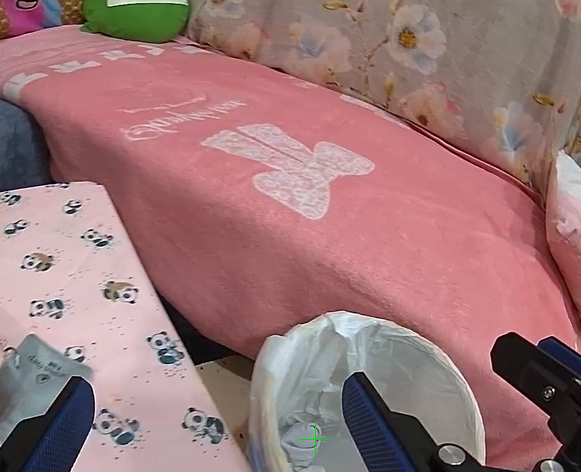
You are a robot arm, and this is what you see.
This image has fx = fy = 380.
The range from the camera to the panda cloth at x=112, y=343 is 295 mm.
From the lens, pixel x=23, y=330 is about 268 mm away.
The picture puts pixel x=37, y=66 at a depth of 668 mm.
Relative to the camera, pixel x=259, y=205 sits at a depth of 462 mm.
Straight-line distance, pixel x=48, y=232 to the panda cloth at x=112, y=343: 171 mm.
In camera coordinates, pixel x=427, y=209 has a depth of 603 mm.
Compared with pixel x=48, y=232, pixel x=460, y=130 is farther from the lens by 529 mm.
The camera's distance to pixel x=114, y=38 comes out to 996 mm.
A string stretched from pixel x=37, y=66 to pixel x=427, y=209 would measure 854 mm.
